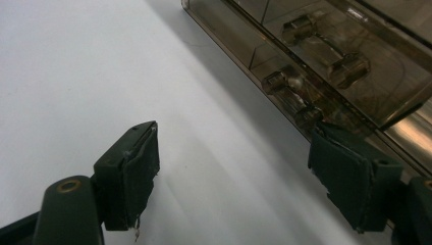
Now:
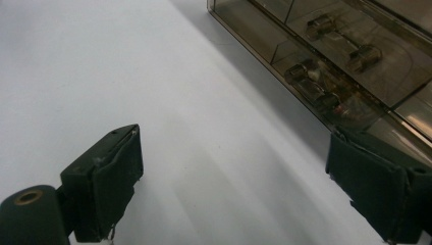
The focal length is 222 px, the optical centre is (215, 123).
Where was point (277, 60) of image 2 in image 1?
[257, 65]
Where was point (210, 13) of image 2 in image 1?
[185, 10]
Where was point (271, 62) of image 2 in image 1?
[249, 67]
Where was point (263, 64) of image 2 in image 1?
[241, 69]
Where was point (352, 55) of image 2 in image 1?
[334, 66]
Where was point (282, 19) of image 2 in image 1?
[259, 20]
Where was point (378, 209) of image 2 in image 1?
on the gripper
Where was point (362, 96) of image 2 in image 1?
[347, 112]
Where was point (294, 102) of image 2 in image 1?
[275, 112]
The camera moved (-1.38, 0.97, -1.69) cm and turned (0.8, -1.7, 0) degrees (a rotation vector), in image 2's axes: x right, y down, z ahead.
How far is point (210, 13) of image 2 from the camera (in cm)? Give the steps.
In image 1: (185, 10)
Lens distortion: small
With the camera's turn undone = (185, 10) rotated by (-0.8, 1.7, 0) degrees = (192, 14)
Parallax in x = 192 − 210 = -18 px
Pixels from centre = 192 − 215 = -23 px
Depth = (focal length × move right − pixels from centre × move ahead) ÷ parallax = (222 × (-1.38) − (-23) × (-1.69)) ÷ (-18) = (-306.36 − 38.87) ÷ (-18) = -345.23 ÷ (-18) = 19.2 cm
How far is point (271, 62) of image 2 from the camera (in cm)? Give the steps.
In image 1: (249, 67)
Lens distortion: small
With the camera's turn undone = (249, 67) rotated by (-0.8, 1.7, 0) degrees = (256, 70)
Parallax in x = 256 − 271 = -15 px
Pixels from centre = 256 − 215 = 41 px
Depth = (focal length × move right − pixels from centre × move ahead) ÷ parallax = (222 × (-1.38) − 41 × (-1.69)) ÷ (-15) = (-306.36 − (-69.29)) ÷ (-15) = -237.07 ÷ (-15) = 15.8 cm
